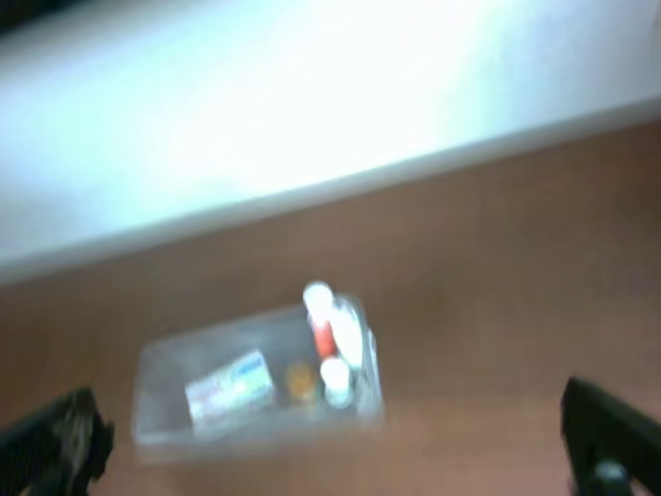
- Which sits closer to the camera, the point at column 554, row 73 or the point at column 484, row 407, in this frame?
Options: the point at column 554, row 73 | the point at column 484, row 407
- the point at column 484, row 407
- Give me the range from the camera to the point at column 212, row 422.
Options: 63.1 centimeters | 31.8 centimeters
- 63.1 centimeters
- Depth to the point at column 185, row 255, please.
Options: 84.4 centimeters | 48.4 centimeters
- 84.4 centimeters
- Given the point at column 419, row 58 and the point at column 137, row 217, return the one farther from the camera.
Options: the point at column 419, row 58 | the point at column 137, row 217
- the point at column 137, row 217
